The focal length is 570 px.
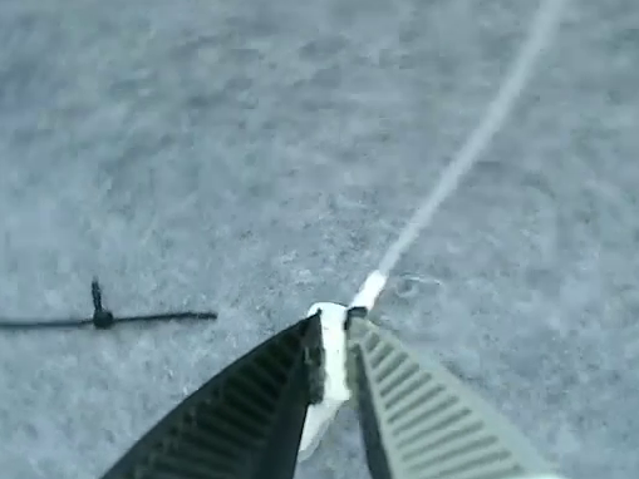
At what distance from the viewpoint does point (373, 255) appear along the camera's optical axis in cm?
15.5

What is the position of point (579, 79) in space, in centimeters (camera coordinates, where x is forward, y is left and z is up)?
(13.8, -6.4, 3.9)

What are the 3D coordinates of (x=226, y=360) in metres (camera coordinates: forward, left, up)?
(0.170, 0.028, -0.036)

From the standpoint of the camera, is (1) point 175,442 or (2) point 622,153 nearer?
(1) point 175,442

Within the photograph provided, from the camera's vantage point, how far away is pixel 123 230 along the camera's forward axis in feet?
0.539

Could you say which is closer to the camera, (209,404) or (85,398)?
(209,404)

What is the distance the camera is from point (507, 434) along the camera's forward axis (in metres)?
0.091

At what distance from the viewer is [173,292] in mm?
167

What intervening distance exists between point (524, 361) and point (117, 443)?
12.8cm

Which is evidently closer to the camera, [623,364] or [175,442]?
[175,442]

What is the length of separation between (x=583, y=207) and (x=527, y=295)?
27 millimetres

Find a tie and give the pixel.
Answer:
(102, 319)

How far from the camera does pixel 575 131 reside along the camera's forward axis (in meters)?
0.141

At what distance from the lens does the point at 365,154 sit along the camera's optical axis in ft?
0.489

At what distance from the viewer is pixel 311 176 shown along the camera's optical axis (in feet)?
0.500

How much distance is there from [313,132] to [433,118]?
0.031m

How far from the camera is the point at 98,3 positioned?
0.492 ft
